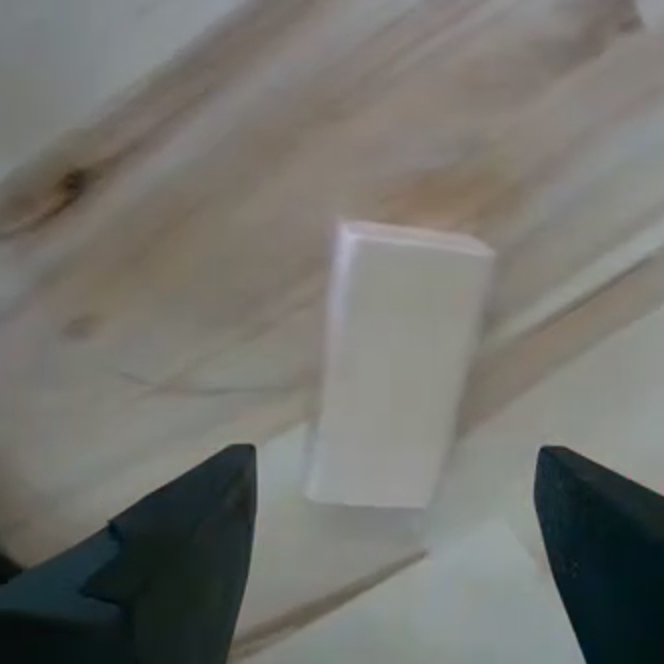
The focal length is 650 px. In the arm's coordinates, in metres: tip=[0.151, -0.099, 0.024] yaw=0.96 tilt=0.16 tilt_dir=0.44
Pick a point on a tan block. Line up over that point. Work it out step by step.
Tan block: at (395, 365)
Going straight down, the gripper lands at: (364, 365)
Gap right in the picture ~ 0.007 m
Gap up in the picture ~ -0.001 m
Picture right, in the arm's axes = (cos(yaw), sin(yaw)) = (cos(0.96), sin(0.96)) = (0.574, 0.819)
Picture up, in the arm's axes = (-sin(yaw), cos(yaw)) = (-0.819, 0.574)
Move = gap right * picture right + gap up * picture up = 0.007 * (0.574, 0.819) + (-0.001) * (-0.819, 0.574) = (0.005, 0.005) m
Goal = tip + move = (0.151, -0.099) + (0.005, 0.005) = (0.156, -0.094) m
Distance to move = sqrt(0.005**2 + 0.005**2) = 0.007 m
Lined up before moving (within 0.02 m)? 0.007 < 0.02, so yes
